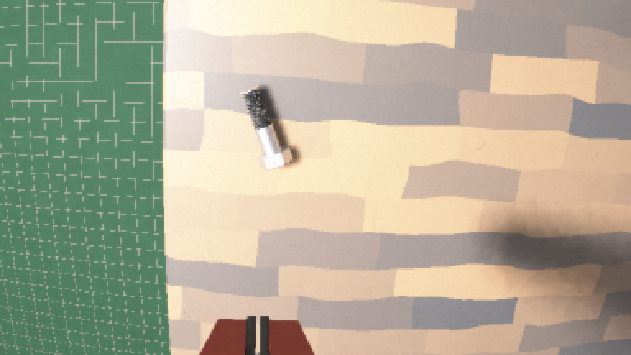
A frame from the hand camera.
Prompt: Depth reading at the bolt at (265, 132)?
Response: 0.205 m

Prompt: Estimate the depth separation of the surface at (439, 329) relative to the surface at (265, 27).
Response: 0.046 m

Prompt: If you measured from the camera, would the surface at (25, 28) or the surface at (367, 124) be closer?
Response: The surface at (367, 124)

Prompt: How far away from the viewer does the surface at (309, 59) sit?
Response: 0.208 m

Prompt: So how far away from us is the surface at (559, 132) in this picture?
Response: 0.223 m

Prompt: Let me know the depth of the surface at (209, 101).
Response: 0.210 m

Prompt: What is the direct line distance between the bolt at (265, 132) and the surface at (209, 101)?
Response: 0.028 m

